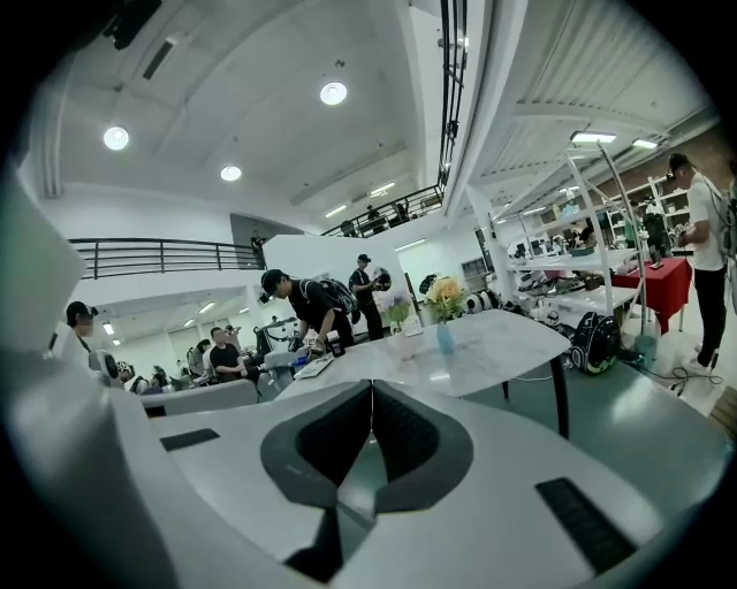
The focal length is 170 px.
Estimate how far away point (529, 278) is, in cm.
216.5
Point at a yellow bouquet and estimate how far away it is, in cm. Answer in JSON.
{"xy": [443, 295], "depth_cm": 57.6}
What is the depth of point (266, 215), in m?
5.232
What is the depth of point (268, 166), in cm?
395.3
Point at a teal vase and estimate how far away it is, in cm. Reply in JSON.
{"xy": [446, 344], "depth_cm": 64.0}
